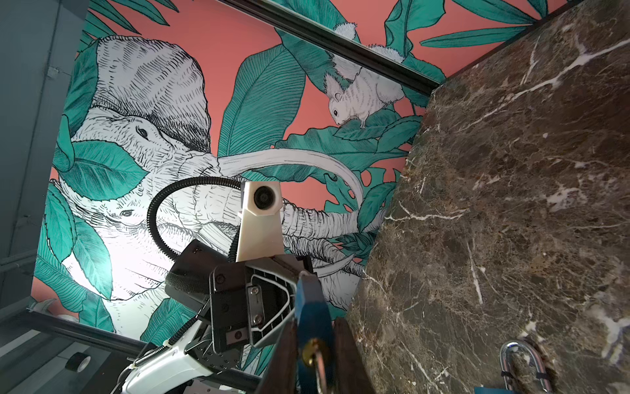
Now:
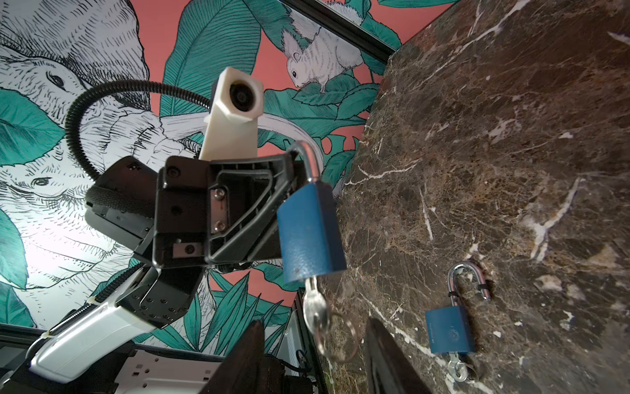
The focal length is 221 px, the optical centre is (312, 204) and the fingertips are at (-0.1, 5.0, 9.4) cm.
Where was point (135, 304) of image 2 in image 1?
[199, 354]
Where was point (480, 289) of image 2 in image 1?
[539, 377]
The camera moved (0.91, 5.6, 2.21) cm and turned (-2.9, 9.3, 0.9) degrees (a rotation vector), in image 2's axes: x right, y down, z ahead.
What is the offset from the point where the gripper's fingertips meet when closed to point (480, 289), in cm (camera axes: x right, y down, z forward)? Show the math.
Match in image 1: (539, 377)
Lens distortion: small, but non-square pixels can throw off triangulation
Depth: about 21.7 cm
Right of the camera: about 16.5 cm
Down from the camera: about 7.8 cm
From the fingertips = (right, down, depth) - fingertips = (16.5, 7.8, 21.7) - (-0.1, 5.0, 9.4) = (16.6, 2.8, 12.3) cm
Between the fingers? no
